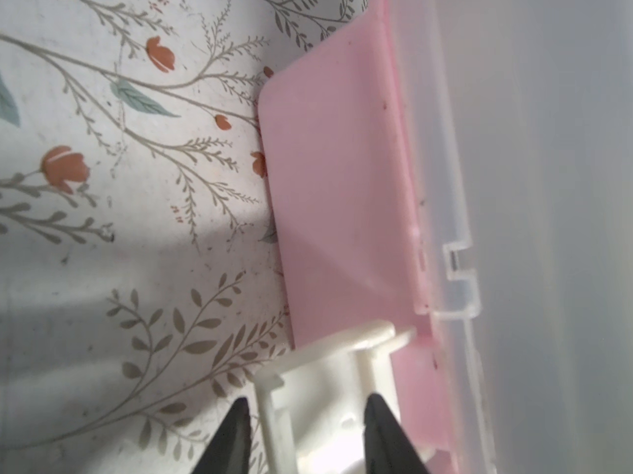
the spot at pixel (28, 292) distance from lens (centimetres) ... 8
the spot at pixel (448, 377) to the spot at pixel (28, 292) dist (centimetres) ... 12
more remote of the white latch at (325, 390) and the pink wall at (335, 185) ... pink wall
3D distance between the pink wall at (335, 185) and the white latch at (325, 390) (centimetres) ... 7
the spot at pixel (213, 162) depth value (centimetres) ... 13
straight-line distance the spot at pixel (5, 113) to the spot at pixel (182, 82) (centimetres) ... 6
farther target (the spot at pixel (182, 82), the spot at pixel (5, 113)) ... spot at pixel (182, 82)
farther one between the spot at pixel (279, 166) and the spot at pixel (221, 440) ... spot at pixel (279, 166)
